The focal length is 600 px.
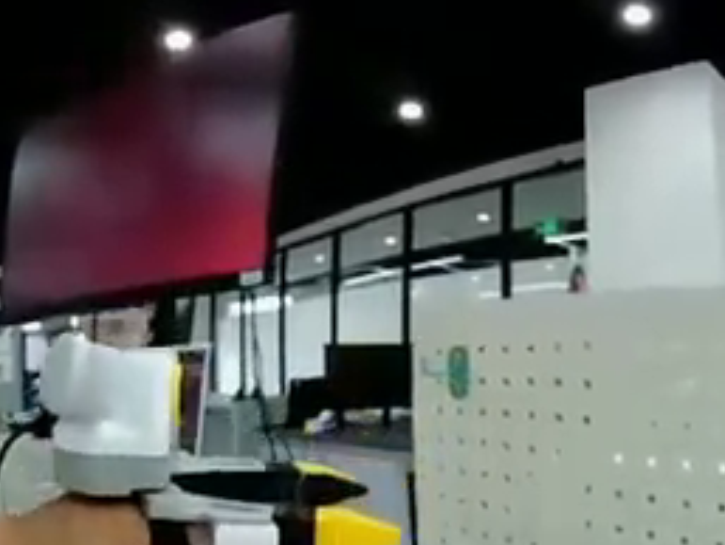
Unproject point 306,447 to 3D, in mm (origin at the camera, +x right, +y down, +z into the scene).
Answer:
(-282, 792, 2702)

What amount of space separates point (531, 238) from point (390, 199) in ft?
5.00

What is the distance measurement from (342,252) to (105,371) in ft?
17.33

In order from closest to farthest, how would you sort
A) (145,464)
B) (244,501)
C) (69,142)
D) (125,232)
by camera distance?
(145,464) < (244,501) < (125,232) < (69,142)

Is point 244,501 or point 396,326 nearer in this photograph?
point 244,501

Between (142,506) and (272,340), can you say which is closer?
(142,506)

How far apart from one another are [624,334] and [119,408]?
12.28 inches

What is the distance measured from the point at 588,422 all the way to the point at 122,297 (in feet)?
2.10

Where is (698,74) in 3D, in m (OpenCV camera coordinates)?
(1.507, -1.046, 2.460)

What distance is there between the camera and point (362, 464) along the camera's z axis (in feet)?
7.79

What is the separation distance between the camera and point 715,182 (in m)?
2.33

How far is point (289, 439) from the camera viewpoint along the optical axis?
9.328ft

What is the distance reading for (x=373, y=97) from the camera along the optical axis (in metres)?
4.21

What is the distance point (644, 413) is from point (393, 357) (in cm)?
280.9

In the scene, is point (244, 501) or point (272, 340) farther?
point (272, 340)

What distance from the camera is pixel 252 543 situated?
0.27 m

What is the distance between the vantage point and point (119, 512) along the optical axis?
0.26 meters

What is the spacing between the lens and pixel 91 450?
25.7 cm

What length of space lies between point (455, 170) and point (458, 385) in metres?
4.20

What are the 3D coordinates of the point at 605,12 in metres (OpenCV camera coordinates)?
(1.231, -1.552, 2.997)

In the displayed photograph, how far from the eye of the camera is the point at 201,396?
0.79 m

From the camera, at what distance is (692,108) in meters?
2.46

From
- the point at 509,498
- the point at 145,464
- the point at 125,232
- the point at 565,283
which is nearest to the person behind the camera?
the point at 145,464
